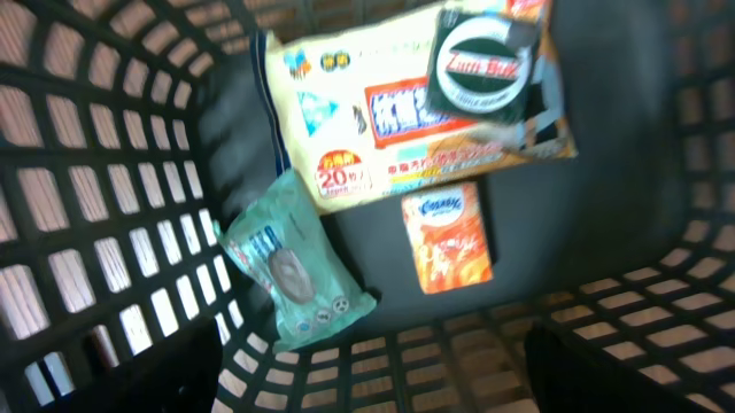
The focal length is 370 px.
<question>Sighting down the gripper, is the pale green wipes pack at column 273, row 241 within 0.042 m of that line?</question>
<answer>No.</answer>
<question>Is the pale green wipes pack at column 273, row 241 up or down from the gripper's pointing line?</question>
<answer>Down.</answer>
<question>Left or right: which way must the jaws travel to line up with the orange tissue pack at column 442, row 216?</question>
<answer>Right.</answer>
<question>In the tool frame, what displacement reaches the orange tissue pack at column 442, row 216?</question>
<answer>Right 0.054 m; down 0.054 m; forward 0.172 m.</answer>
